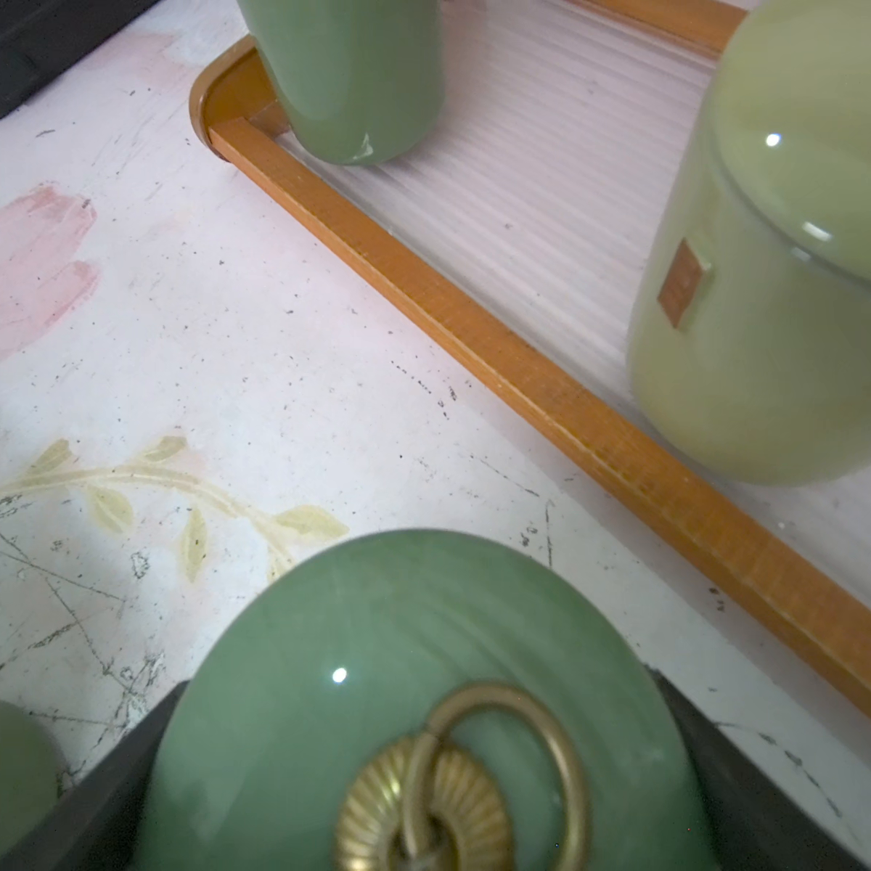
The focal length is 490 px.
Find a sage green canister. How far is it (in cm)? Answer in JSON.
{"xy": [354, 62], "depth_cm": 17.7}
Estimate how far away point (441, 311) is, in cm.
17.6
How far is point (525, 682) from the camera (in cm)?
6.9
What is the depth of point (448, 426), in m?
0.185
